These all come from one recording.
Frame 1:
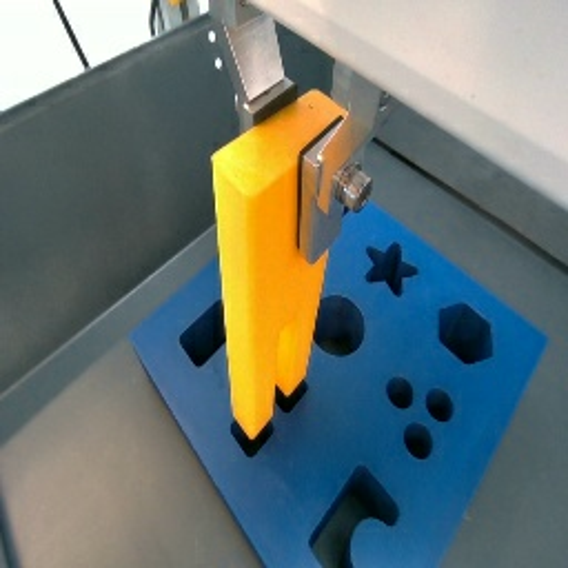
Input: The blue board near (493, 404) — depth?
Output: 23.5 centimeters
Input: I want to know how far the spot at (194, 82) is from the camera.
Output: 33.8 centimeters
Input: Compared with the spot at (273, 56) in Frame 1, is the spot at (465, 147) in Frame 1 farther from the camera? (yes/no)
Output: Yes
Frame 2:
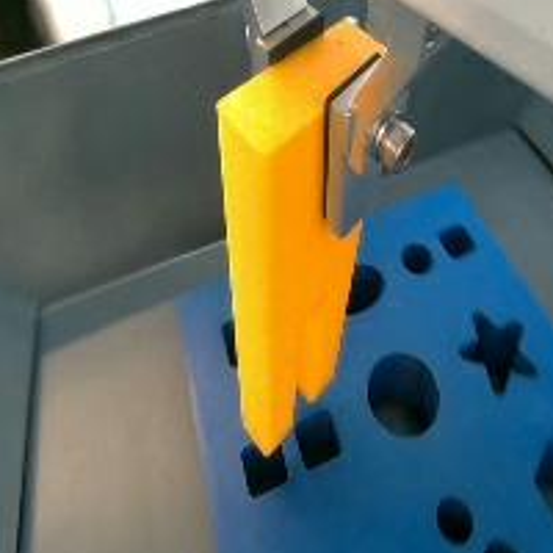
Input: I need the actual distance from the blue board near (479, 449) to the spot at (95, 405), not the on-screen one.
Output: 27.0 centimeters
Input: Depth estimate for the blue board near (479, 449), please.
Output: 23.8 centimeters
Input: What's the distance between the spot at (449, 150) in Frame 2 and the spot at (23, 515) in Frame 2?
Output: 42.9 centimeters
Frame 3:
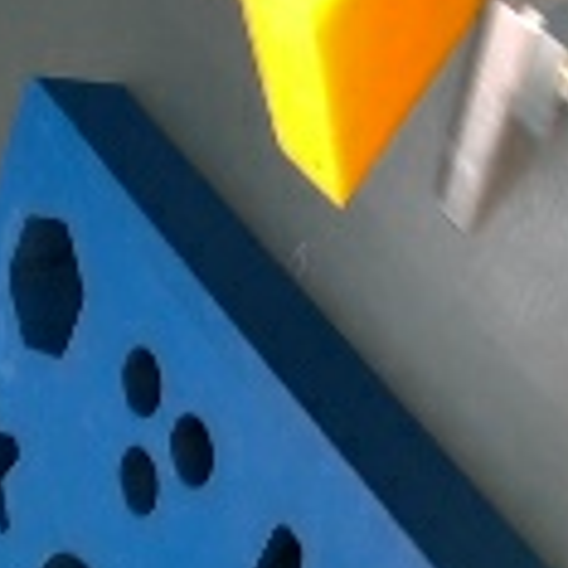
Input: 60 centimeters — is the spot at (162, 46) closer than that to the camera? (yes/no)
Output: Yes
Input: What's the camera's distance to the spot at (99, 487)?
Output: 28.3 centimeters
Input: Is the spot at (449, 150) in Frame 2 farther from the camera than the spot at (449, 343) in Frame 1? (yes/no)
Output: Yes
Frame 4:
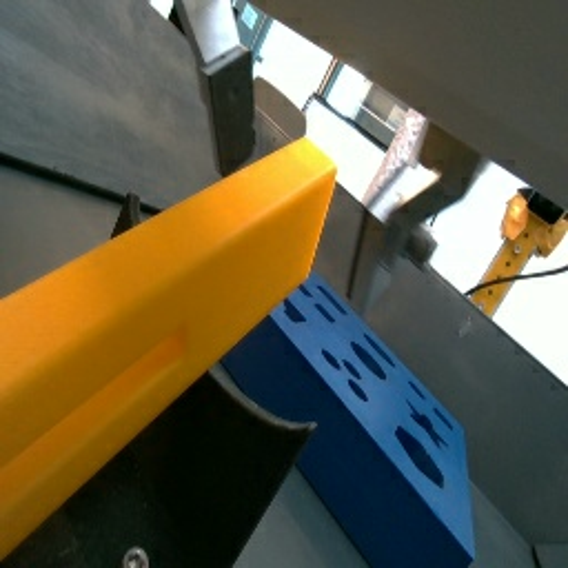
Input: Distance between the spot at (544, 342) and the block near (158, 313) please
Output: 270.9 centimeters
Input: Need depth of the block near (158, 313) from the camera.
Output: 10.2 centimeters
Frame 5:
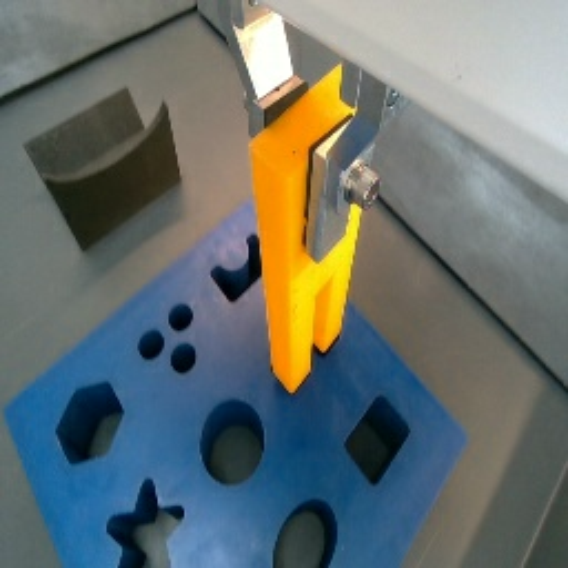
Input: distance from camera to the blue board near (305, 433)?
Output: 23.7 centimeters
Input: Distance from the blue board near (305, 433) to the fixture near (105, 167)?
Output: 25.4 centimeters
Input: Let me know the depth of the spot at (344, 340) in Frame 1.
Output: 31.2 centimeters
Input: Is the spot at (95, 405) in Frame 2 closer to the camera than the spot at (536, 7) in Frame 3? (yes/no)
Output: No
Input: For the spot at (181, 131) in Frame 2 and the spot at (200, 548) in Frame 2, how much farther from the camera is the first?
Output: 7.6 centimeters
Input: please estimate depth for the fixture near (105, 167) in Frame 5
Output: 32.2 centimeters
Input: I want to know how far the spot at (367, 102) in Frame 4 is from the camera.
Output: 405.1 centimeters
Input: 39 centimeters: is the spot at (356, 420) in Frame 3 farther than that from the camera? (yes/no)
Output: No
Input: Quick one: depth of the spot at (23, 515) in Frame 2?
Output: 30.1 centimeters
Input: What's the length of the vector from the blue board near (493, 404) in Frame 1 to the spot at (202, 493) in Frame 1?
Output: 21.3 centimeters
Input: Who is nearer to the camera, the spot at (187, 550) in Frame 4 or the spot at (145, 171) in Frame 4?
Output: The spot at (187, 550) in Frame 4
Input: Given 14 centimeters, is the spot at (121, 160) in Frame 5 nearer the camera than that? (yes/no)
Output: No
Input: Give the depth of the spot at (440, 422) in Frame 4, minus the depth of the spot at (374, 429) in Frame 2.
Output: 9.8 centimeters
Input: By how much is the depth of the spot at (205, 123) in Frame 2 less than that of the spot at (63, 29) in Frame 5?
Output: 10.3 centimeters
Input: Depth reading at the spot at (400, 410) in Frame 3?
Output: 26.8 centimeters
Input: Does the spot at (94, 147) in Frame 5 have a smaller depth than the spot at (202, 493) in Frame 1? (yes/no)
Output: No
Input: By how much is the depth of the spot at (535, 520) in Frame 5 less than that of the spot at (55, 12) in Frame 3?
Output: 8.4 centimeters
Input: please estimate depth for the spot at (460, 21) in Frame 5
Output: 6.1 centimeters
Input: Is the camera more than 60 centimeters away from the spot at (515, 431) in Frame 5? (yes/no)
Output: No
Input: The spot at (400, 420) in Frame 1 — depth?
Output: 23.2 centimeters
